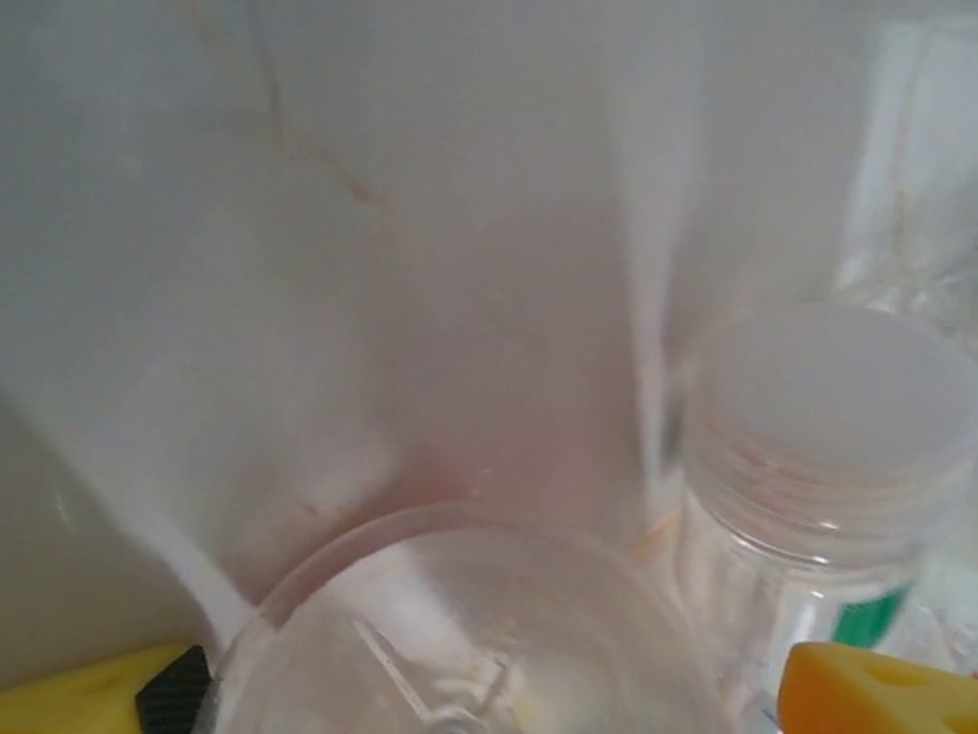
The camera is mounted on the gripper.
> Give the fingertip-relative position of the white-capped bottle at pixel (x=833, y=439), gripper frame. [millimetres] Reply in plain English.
The move that takes the tool tip to the white-capped bottle at pixel (x=833, y=439), in its own frame, is 45 mm to the right, 30 mm up and 13 mm forward.
